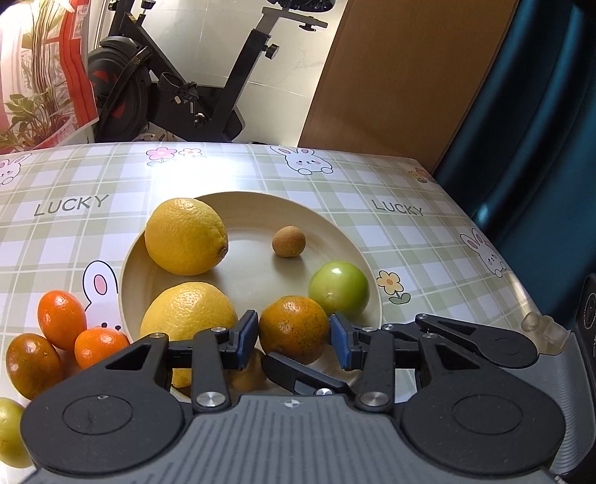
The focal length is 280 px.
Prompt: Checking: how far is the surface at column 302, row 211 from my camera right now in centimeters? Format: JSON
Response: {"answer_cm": 25.5}

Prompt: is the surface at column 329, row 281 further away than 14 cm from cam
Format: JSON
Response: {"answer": true}

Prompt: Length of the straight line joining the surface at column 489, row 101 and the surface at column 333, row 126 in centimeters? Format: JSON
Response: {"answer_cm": 34.3}

